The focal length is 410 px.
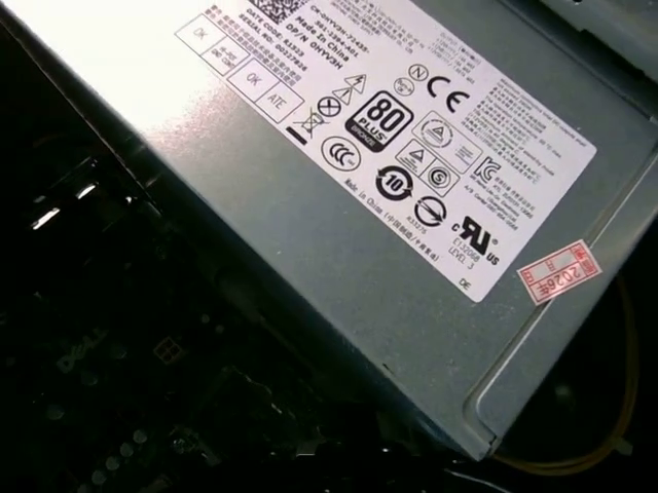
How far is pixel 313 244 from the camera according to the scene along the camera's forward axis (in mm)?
70

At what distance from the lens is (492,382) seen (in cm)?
6.7

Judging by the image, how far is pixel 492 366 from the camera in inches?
2.65

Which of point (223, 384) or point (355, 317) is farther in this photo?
point (223, 384)

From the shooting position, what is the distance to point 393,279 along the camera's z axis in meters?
0.070

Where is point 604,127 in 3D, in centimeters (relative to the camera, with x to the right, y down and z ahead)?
(5.7, -2.5, 8.2)

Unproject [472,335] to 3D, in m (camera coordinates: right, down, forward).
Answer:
(0.024, 0.014, 0.068)

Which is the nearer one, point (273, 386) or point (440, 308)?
point (440, 308)

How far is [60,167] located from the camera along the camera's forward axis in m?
0.162

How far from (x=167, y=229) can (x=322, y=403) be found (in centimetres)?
12.2

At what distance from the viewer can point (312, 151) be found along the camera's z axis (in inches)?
2.95

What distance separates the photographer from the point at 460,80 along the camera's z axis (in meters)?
0.082

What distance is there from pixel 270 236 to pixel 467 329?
0.121 ft

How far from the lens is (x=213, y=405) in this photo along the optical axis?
0.626 ft

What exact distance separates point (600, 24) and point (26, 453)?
0.251m

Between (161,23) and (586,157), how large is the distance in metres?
0.088

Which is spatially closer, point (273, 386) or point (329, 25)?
point (329, 25)
